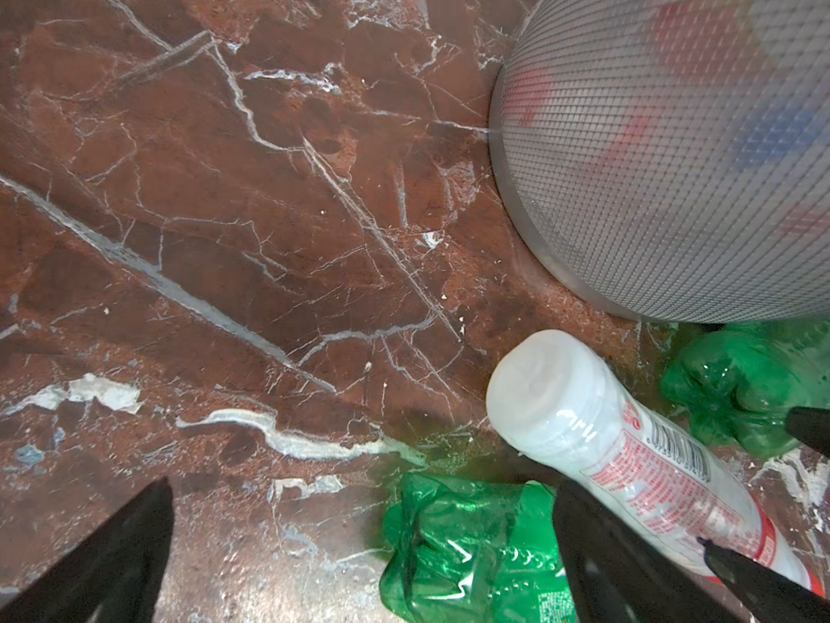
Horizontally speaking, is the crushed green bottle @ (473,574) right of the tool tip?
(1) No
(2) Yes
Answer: 2
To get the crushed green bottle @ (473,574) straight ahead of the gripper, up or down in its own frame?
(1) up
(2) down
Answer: 2
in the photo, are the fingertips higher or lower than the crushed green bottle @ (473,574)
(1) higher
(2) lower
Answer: 1
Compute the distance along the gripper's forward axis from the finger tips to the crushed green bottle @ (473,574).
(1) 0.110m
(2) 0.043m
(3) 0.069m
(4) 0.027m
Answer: 4
